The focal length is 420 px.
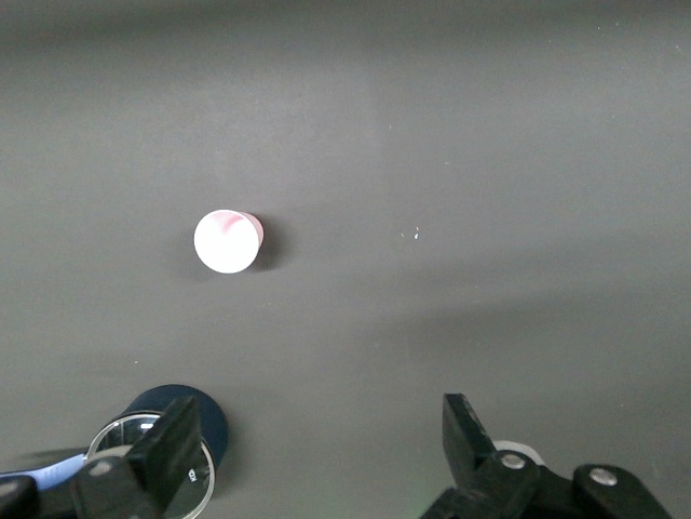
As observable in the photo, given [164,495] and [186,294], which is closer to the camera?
[164,495]

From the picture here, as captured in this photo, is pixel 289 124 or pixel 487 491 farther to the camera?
pixel 289 124

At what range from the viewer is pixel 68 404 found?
2.056 ft

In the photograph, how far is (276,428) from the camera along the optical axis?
2.077 ft

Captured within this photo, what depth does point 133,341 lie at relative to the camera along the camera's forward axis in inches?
23.83

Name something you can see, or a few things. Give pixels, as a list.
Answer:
- glass lid [194, 489]

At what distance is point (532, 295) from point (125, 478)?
580 mm

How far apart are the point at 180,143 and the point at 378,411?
0.469 metres

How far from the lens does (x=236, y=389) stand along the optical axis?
621mm

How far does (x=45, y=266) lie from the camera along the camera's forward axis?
58.3 centimetres

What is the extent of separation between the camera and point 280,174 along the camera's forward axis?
0.556 metres

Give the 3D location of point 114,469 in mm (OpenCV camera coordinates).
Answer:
(-59, 52, 104)

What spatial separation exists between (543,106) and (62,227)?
2.181 feet

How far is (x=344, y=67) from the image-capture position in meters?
0.527

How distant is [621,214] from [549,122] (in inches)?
6.38

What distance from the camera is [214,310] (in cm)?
59.6

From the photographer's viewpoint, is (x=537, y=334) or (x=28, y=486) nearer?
(x=28, y=486)

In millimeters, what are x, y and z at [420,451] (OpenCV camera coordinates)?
(110, 287, 640)
